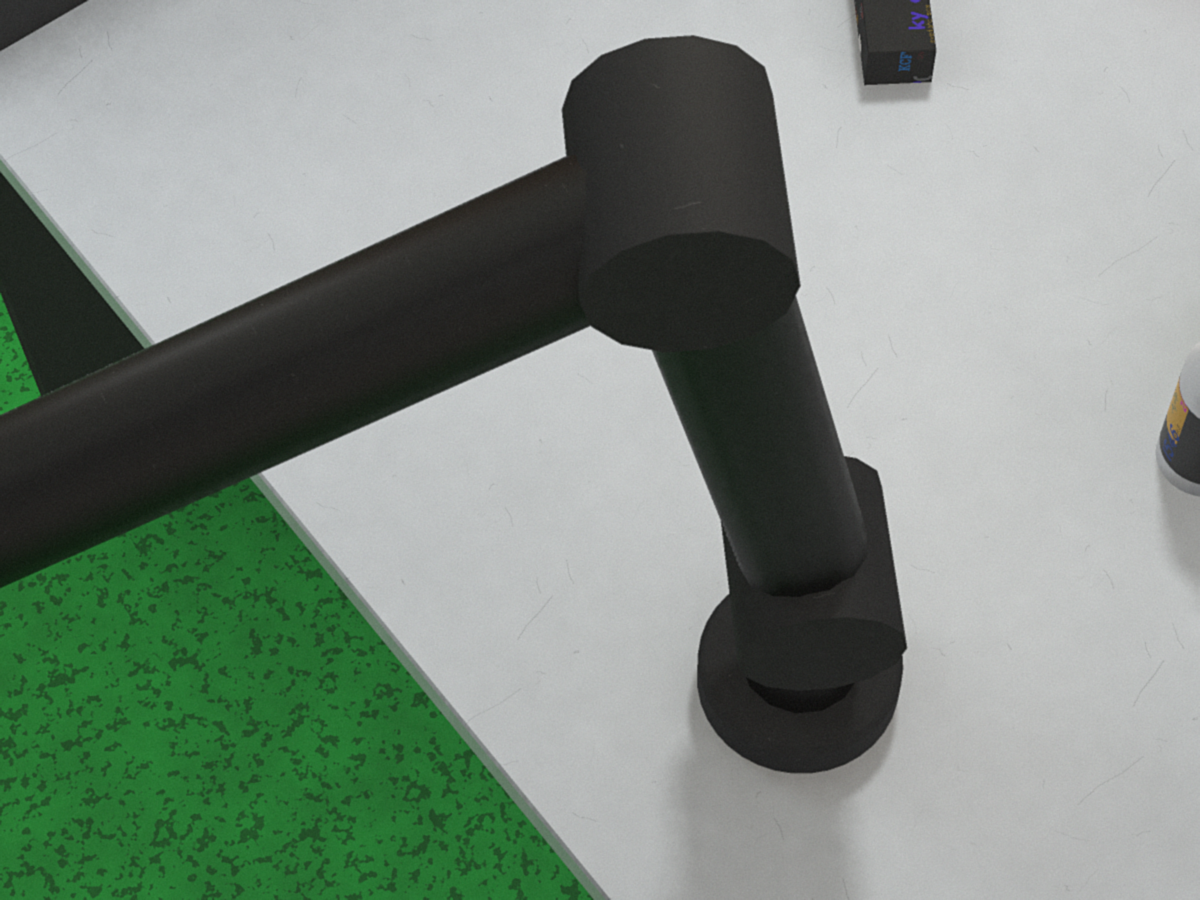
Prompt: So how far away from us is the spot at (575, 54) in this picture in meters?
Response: Roughly 1.84m.

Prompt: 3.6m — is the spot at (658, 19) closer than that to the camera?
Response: Yes.

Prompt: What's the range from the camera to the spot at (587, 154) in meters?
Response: Roughly 1.12m.

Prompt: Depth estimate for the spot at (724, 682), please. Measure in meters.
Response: Roughly 1.56m.

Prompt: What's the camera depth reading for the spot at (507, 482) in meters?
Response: Roughly 1.67m.

